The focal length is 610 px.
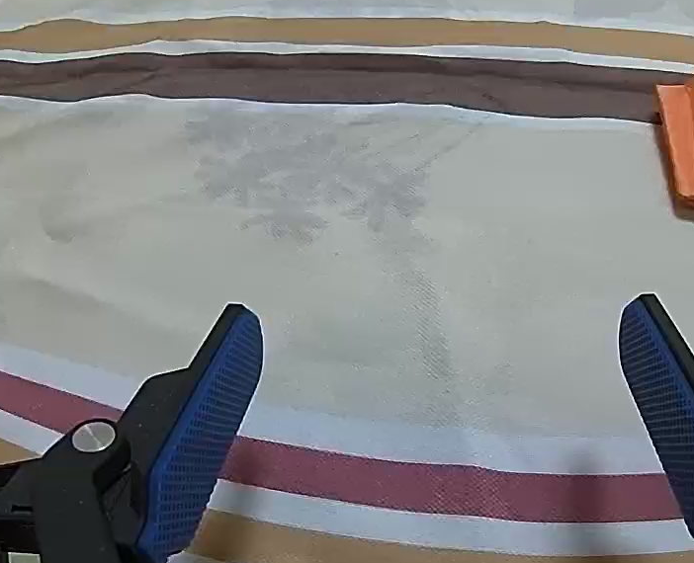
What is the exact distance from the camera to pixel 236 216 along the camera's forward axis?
18.7 cm

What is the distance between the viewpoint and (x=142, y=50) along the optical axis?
0.245m

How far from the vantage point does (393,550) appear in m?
0.128

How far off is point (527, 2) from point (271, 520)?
225mm

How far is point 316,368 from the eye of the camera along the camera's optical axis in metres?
0.156

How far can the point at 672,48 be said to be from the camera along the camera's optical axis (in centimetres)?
20.7

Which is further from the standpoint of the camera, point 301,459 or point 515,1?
point 515,1

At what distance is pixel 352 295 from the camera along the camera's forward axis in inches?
6.55

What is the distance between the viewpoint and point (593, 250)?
16.3cm

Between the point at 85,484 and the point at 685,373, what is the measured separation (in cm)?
9.0

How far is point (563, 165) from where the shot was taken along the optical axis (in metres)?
0.181

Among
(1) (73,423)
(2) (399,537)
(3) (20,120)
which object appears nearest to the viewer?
(2) (399,537)

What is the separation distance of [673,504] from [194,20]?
262 millimetres

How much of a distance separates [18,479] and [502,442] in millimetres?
104

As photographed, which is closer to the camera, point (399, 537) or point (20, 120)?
point (399, 537)

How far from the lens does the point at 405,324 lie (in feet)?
0.522

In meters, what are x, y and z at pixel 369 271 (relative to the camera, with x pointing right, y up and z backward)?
(0.006, 0.003, -0.170)

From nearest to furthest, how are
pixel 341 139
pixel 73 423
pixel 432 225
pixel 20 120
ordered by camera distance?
1. pixel 73 423
2. pixel 432 225
3. pixel 341 139
4. pixel 20 120

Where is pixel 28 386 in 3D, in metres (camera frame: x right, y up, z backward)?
(-0.094, -0.035, -0.160)

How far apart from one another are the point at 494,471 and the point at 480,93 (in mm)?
133

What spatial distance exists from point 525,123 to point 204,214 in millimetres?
111

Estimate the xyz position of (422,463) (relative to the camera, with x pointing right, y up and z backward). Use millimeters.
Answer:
(16, -43, -138)

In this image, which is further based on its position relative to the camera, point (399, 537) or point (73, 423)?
point (73, 423)
